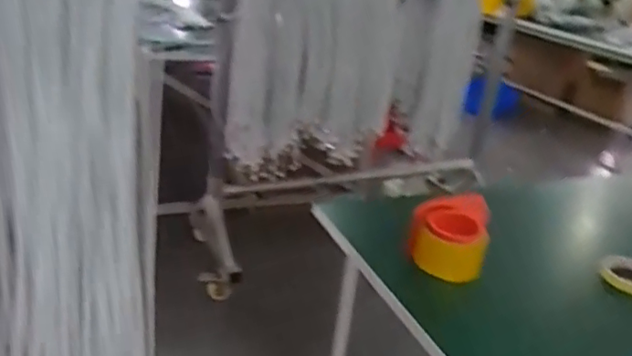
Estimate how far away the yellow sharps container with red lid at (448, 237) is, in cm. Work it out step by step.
Edges: (451, 195), (451, 282)
Physical size ≈ 13.1 cm
Size in the image = 282 − 195 = 87 px
Focal length ≈ 600 px
Depth = focal length × physical size ÷ size in the image = 600 × 13.1 ÷ 87 = 90.3 cm
